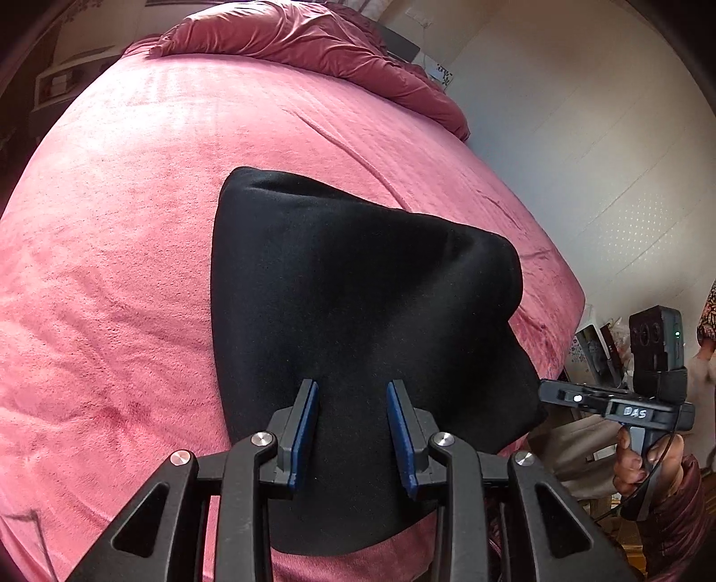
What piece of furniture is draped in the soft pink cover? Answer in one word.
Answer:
Bed
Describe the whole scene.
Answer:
A wide-angle view looks over a bed with a pink cover, where a piece of black fabric lies in front of an open gripper. At the right, a person's hand holds another dark gripper device. Rumpled bedding lies at the far end of the bed, next to a pale wall.
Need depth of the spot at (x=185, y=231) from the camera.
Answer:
0.191 m
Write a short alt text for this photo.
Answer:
A two-jawed gripper reaches over a folded black cloth on a pink bed.
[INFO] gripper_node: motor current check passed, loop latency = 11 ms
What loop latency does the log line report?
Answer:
The log line reports a loop latency of 11 ms.
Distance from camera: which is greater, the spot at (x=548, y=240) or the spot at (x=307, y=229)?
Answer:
the spot at (x=548, y=240)
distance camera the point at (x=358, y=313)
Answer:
0.148 m
